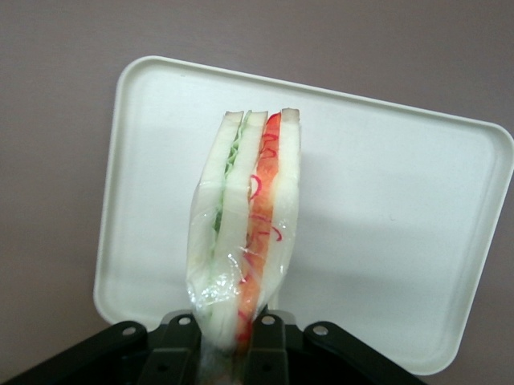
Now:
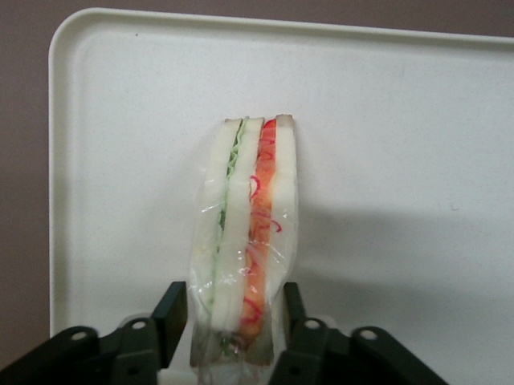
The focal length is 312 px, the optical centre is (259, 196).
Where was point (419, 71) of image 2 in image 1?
[377, 124]
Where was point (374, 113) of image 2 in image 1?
[344, 149]
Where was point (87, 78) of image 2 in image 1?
[142, 102]
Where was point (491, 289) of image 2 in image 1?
[412, 276]
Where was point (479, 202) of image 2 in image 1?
[409, 216]
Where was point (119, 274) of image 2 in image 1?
[150, 248]
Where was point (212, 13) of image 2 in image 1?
[239, 67]
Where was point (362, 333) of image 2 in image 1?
on the gripper
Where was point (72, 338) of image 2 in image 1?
on the gripper
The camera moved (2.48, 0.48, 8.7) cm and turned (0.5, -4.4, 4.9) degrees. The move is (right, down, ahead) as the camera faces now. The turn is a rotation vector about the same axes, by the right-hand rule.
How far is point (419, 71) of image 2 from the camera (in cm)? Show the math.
In image 1: (377, 124)
Lens distortion: small
Without the rotation = (377, 124) rotated by (-0.5, 4.4, -4.9) degrees = (398, 113)
Shift in y = 113 - 71 = 42 px
Pixels from centre = 113 - 196 = -83 px
Depth = (focal length * move down - pixels from centre * move ahead) / shift = (312 * 0.48 - (-83) * 8.7) / 42 = (149.76 - (-722.1)) / 42 = 871.86 / 42 = 20.8 cm
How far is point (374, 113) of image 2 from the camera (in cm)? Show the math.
In image 1: (344, 149)
Lens distortion: small
Without the rotation = (344, 149) rotated by (-0.5, 4.4, -4.9) degrees = (366, 142)
Shift in y = 142 - 113 = 29 px
Pixels from centre = 142 - 196 = -54 px
Depth = (focal length * move down - pixels from centre * move ahead) / shift = (312 * 0.48 - (-54) * 8.7) / 29 = (149.76 - (-469.8)) / 29 = 619.56 / 29 = 21.4 cm
